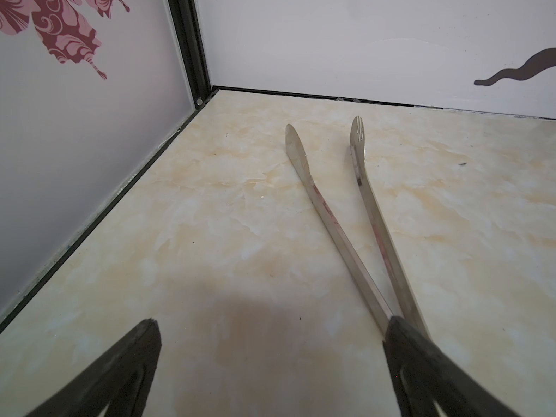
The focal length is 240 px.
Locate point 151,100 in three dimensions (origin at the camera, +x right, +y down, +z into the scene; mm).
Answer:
(-194, -155, 350)

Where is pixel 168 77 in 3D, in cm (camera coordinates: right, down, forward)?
(-18.3, -20.3, 37.7)

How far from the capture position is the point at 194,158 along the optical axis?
0.956ft

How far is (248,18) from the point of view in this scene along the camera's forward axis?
36.6cm

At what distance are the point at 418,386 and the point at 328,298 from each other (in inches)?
4.27

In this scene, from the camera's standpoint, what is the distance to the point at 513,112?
1.229ft

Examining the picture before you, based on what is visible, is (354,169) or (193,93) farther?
(193,93)

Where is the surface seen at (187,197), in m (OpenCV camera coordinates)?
(-0.097, -0.012, 0.249)

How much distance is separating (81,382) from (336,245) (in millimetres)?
179

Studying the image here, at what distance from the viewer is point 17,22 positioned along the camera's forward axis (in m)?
0.19

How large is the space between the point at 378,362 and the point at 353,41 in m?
0.39

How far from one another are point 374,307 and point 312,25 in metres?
0.38

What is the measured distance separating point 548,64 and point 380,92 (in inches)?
8.45

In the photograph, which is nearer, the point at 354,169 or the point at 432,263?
the point at 432,263

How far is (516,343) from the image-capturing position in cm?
16.4

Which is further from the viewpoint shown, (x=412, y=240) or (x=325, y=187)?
(x=325, y=187)

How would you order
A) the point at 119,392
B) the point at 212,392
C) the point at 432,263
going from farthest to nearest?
the point at 432,263
the point at 212,392
the point at 119,392

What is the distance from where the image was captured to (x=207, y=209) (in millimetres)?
238

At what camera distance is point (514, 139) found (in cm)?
30.8

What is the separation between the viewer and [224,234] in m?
0.22

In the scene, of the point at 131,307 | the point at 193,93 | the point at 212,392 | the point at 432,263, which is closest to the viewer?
the point at 212,392

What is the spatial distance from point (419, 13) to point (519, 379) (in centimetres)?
39.3

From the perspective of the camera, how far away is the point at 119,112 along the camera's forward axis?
301mm
